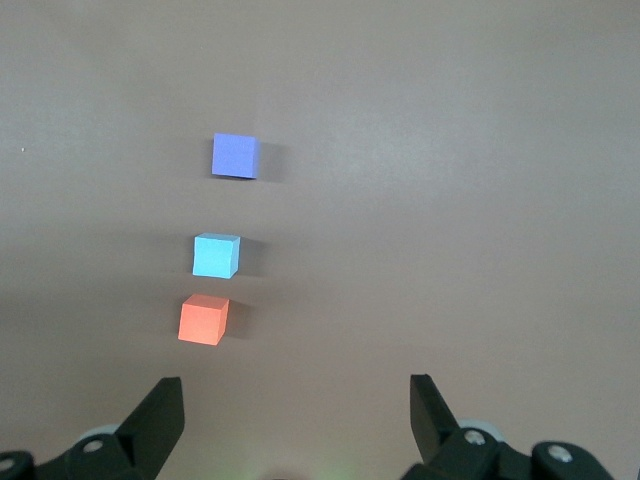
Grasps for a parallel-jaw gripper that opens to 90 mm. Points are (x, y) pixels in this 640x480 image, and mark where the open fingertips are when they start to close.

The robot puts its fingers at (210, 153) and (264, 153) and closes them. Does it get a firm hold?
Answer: Yes

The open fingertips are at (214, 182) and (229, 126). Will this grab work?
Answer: Yes

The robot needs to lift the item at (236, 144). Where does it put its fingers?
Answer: [[211, 154], [262, 159]]

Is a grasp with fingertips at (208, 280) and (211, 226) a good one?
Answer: Yes

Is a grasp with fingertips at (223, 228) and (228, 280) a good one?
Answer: Yes

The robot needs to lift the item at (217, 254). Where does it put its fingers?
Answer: [[193, 252], [242, 256]]

